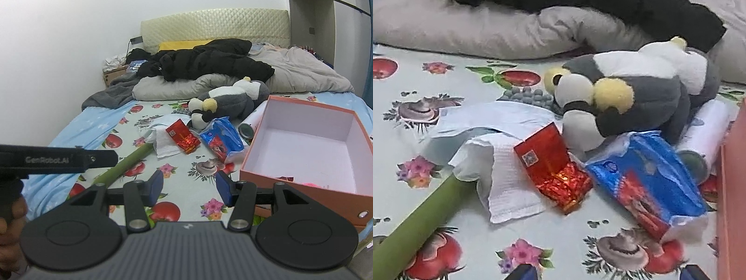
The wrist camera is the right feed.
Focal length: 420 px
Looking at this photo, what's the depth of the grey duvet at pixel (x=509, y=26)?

74.1 centimetres

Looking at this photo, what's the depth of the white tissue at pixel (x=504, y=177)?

45.1 centimetres

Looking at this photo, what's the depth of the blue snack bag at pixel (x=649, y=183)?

51.8 centimetres

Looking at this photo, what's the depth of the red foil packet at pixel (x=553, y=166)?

48.7 centimetres

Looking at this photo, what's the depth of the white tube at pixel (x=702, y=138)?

58.8 centimetres

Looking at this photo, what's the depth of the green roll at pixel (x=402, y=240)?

36.7 centimetres

